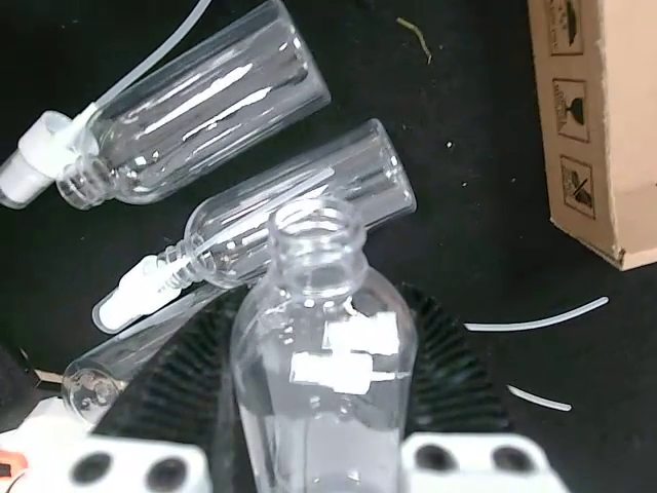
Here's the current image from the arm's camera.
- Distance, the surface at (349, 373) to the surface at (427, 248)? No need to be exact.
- ~0.13 metres
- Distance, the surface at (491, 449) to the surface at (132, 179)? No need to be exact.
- ~0.16 metres
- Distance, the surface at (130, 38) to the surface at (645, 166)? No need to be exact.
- ~0.25 metres
